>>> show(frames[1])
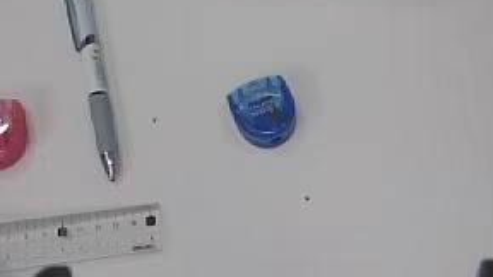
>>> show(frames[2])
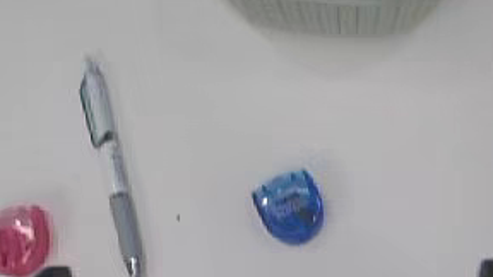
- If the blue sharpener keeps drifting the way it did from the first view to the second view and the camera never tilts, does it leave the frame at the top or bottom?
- Bottom.
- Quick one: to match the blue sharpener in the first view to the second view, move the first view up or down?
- Down.
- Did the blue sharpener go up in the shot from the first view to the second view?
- No.
